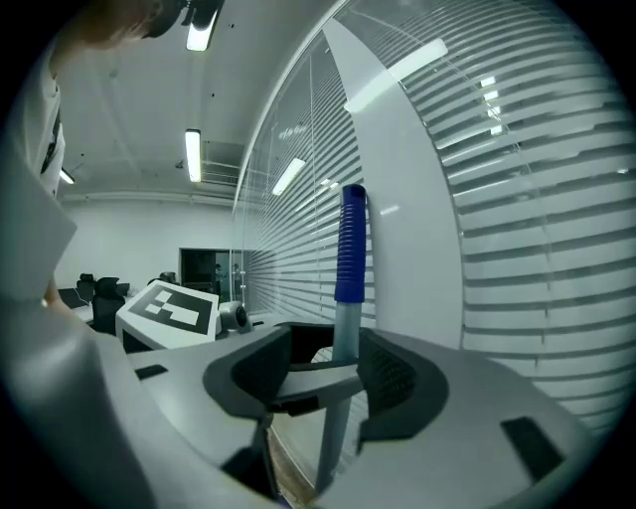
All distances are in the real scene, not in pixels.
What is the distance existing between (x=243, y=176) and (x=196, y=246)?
2.347m

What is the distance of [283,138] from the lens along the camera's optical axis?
1.801 ft

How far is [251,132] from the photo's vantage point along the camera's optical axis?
1848mm

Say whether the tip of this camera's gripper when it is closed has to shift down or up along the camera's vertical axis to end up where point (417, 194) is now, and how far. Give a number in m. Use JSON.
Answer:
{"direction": "up", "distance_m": 0.122}

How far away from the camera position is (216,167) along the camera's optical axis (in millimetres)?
2524

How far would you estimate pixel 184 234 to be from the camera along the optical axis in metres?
2.653

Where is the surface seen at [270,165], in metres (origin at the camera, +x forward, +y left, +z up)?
(0.672, 0.259, 0.453)

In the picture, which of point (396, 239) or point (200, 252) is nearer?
point (396, 239)

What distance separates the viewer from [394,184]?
17.0cm

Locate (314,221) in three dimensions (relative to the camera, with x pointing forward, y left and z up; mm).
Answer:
(323, 16, 74)

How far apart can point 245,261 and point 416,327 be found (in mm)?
1206

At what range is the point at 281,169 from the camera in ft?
1.712

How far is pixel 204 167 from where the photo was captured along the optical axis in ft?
7.975

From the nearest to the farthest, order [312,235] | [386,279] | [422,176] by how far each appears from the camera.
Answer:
[422,176]
[386,279]
[312,235]

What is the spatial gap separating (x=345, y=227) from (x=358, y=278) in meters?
0.060

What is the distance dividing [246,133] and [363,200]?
3262 mm

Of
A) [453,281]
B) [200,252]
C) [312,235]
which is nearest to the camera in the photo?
[453,281]

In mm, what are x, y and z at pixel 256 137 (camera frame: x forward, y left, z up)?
(1093, 590, 1064)

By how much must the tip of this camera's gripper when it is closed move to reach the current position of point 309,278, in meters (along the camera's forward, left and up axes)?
(0.229, 0.021, -0.001)

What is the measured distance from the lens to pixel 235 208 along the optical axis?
100.67 inches

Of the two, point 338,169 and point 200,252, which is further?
point 200,252

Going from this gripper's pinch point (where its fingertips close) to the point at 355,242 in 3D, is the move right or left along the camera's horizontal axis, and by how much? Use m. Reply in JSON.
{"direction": "right", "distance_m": 0.043}

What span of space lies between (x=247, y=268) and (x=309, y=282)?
872 mm

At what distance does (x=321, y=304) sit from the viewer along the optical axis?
0.974ft

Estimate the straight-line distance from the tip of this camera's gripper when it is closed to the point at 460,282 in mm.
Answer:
142

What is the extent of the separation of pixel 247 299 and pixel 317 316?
0.966 m

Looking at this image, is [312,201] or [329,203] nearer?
[329,203]
